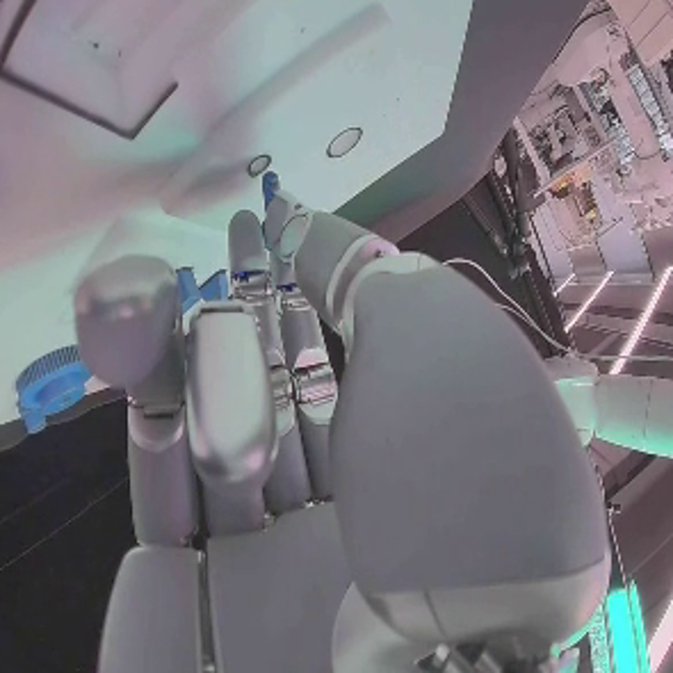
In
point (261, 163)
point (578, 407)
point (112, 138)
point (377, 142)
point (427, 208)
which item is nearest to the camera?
point (112, 138)

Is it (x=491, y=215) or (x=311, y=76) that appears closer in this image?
(x=311, y=76)

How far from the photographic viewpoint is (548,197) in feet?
8.537

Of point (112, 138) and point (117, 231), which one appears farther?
point (117, 231)

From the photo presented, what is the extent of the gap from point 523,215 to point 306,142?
625 mm

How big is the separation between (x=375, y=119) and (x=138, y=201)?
13.0cm

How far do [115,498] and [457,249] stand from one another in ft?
3.320

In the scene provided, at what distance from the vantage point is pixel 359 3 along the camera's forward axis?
0.082 meters

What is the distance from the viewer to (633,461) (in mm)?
2317

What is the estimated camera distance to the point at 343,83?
117 millimetres

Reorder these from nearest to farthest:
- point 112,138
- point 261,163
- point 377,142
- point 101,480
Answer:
point 112,138 < point 261,163 < point 377,142 < point 101,480

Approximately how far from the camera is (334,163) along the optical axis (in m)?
0.177

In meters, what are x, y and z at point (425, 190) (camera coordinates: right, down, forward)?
(0.124, -0.165, 0.400)

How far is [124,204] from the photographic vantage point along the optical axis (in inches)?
4.10

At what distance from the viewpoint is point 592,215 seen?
8.023 ft

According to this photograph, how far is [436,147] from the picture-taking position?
267mm

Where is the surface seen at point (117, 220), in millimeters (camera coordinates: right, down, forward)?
(-93, -38, 109)

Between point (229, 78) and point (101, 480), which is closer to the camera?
point (229, 78)

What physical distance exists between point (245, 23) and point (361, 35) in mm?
51

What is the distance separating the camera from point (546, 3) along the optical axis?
0.392 ft

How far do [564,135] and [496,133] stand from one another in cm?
349.9

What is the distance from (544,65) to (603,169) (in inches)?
139.28

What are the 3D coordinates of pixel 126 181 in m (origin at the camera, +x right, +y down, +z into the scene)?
(-0.080, -0.045, 0.095)
